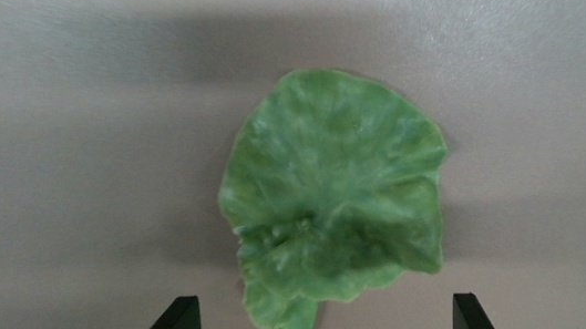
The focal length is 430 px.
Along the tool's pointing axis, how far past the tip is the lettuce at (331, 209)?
That'd be 0.048 m.
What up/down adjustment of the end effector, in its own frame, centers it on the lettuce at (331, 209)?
Shift 0.023 m up.
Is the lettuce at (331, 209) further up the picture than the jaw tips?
Yes.
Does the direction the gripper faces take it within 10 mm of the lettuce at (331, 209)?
no
